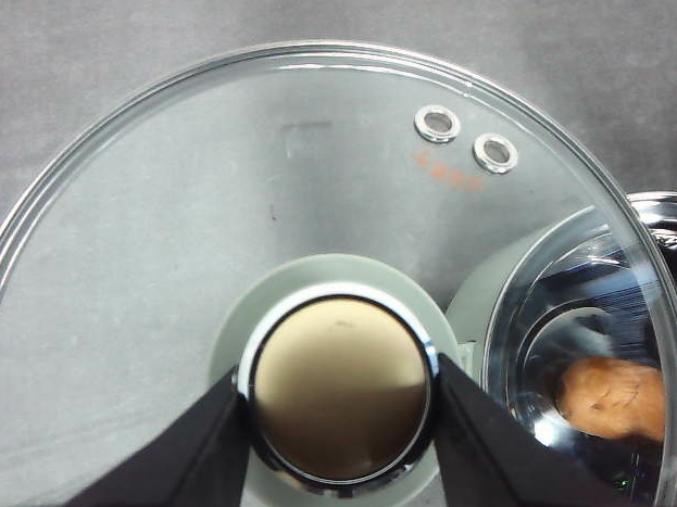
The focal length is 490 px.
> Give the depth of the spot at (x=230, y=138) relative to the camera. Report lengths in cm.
It's roughly 46.2 centimeters from the lens.
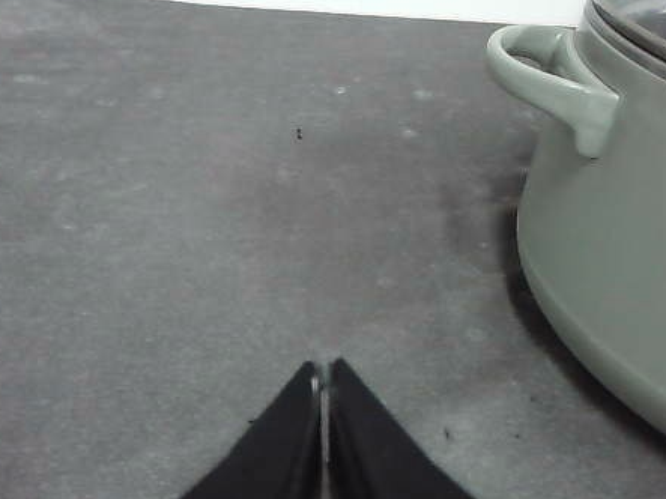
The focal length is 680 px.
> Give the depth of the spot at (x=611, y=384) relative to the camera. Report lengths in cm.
It's roughly 26.3 centimeters from the lens.
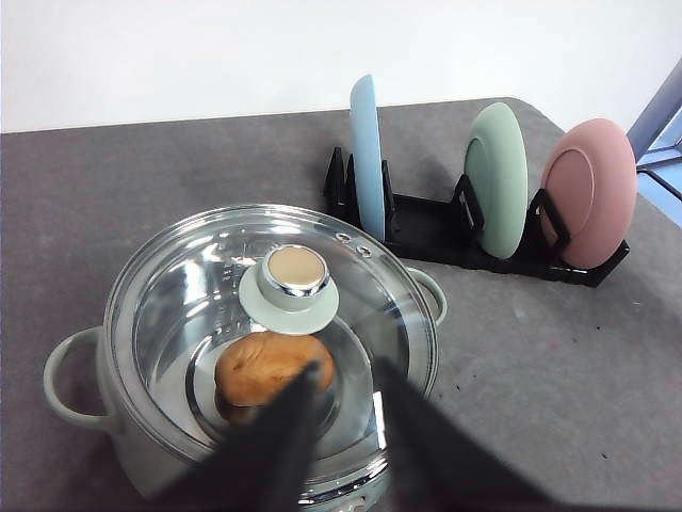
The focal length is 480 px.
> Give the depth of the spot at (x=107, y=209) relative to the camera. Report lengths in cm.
It's roughly 57.9 centimeters from the lens.
